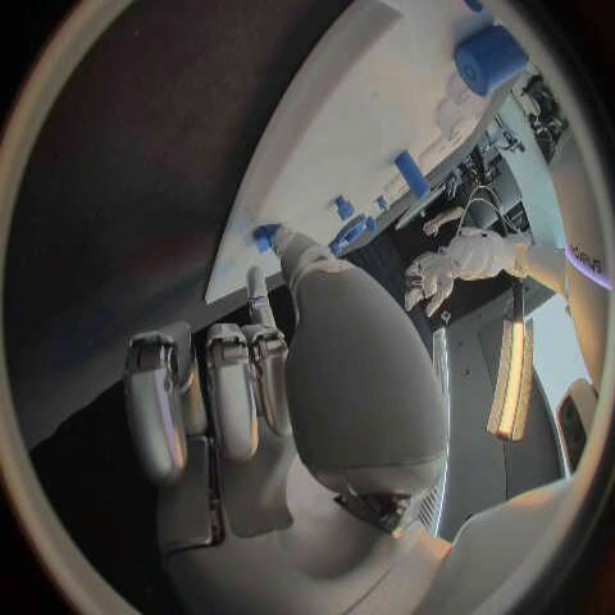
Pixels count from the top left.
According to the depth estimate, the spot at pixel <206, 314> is 20cm from the camera.
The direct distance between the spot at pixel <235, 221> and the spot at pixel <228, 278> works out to 7cm.
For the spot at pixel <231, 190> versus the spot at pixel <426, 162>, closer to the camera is the spot at pixel <231, 190>.
